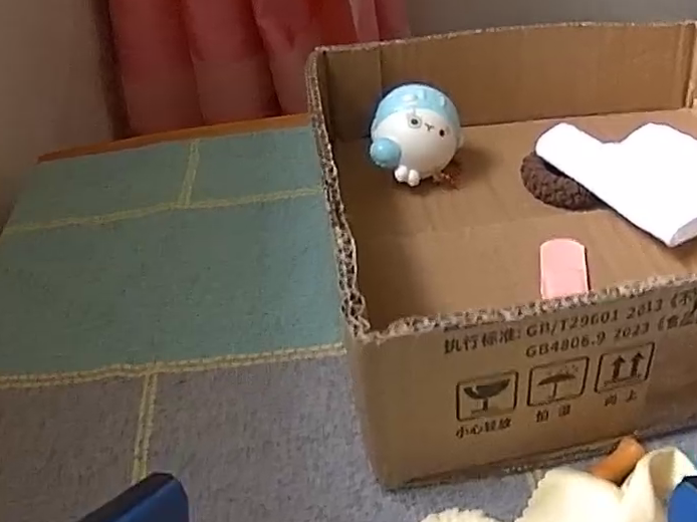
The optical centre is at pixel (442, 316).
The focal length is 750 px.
Q1. Output the position of the blue plush toy relative to the camera: x, y, z in m, axes x forward, y left, z up.
A1. [0.366, 0.006, 0.084]

Q2. Where would the pink strip be in the camera's coordinate system (x forward, y left, z up)? Give x, y, z in m.
A2. [0.325, -0.060, 0.015]

